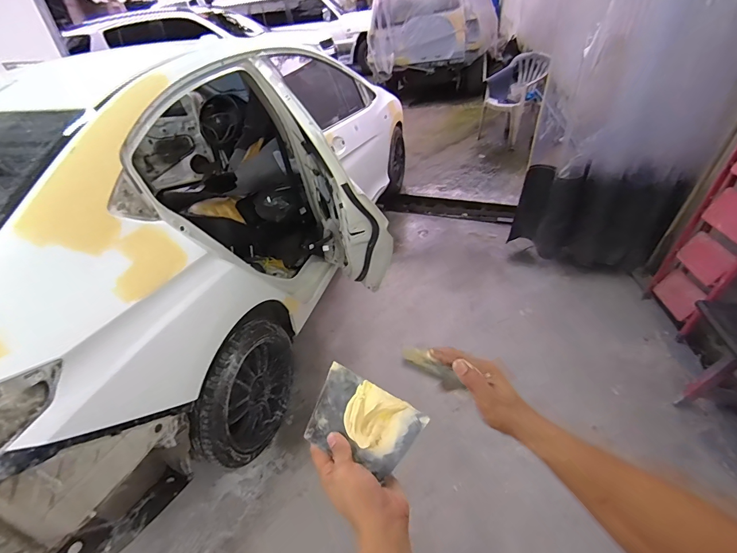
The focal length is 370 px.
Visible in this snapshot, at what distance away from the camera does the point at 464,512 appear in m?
1.370

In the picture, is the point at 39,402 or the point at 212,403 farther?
the point at 212,403

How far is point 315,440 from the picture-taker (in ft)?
1.531

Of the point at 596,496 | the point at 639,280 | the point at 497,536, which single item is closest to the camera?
the point at 596,496

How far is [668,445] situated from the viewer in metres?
1.590

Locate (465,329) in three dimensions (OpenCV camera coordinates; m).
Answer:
(0.619, 0.340, 2.359)

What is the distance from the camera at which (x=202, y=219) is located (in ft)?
6.602

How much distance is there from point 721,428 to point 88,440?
2.368 metres

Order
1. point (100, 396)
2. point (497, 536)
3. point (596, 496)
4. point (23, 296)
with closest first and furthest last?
1. point (596, 496)
2. point (23, 296)
3. point (100, 396)
4. point (497, 536)

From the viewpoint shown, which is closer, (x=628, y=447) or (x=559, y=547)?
(x=559, y=547)

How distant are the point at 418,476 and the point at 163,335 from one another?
1082 millimetres

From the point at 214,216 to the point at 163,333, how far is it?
91.4cm

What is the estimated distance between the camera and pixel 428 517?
1.380 m

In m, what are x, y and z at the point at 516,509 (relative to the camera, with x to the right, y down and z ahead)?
(0.522, 0.821, 1.297)

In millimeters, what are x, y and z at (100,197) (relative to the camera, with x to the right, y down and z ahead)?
(-760, -224, 1047)

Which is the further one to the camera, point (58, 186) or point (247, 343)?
point (247, 343)

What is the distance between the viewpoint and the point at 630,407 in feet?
5.723

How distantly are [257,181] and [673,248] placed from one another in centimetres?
239.9

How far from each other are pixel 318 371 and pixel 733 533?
1928 millimetres

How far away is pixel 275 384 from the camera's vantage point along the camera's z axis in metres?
1.763

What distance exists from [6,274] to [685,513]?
1.265 metres

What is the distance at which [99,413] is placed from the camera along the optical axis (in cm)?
110.8

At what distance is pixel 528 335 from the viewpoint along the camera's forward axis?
2.161m
